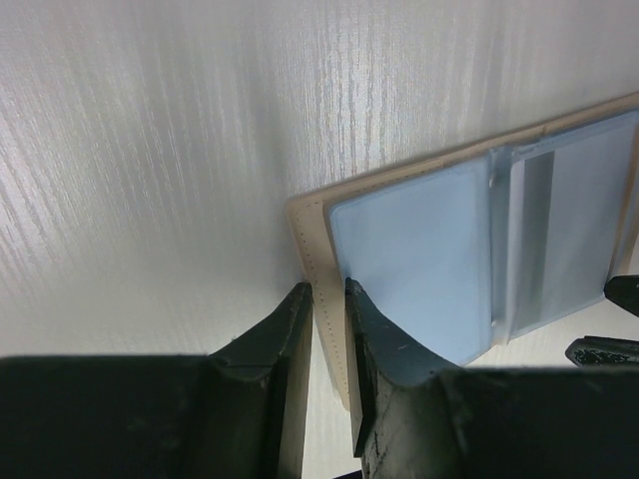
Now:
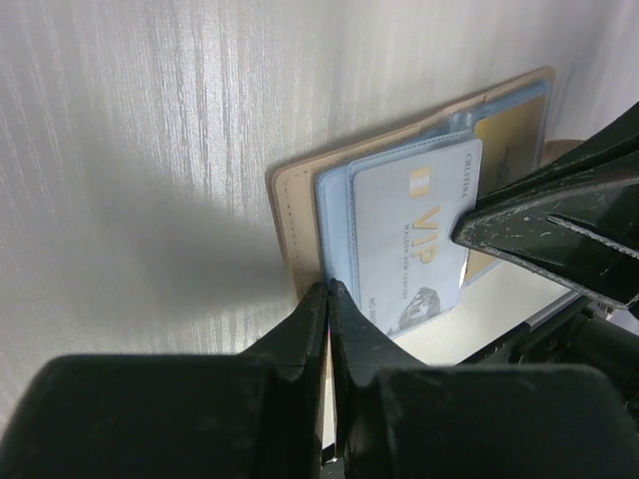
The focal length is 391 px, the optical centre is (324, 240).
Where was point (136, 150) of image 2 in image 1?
[237, 183]
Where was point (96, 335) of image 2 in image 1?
[208, 321]
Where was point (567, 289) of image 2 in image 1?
out of view
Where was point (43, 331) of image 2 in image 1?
[173, 313]
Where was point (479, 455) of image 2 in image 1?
on the gripper
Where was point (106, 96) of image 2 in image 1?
[216, 145]
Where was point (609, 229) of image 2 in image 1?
out of view
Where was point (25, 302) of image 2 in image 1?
[162, 291]
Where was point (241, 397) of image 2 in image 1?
on the gripper
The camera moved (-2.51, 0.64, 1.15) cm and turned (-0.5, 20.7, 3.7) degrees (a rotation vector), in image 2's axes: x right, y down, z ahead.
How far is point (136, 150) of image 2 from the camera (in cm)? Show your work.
In image 1: (237, 183)
Lens distortion: small
Without the rotation = (237, 183) rotated by (0.5, -20.7, -3.7) degrees = (63, 181)
Parallax in x = 63 − 136 = -73 px
Pixels from centre = 63 − 324 = -261 px
Depth = (focal length × move right − pixels from centre × move ahead) / parallax = (391 × (-2.51) − (-261) × 1.15) / (-73) = (-981.41 − (-300.15)) / (-73) = -681.26 / (-73) = 9.3 cm
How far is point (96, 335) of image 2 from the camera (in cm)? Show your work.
In image 1: (208, 321)
Lens distortion: small
Without the rotation = (208, 321) rotated by (0.5, -20.7, -3.7) degrees = (35, 347)
Parallax in x = 35 − 96 = -61 px
Pixels from centre = 35 − 324 = -289 px
Depth = (focal length × move right − pixels from centre × move ahead) / parallax = (391 × (-2.51) − (-289) × 1.15) / (-61) = (-981.41 − (-332.35)) / (-61) = -649.06 / (-61) = 10.6 cm
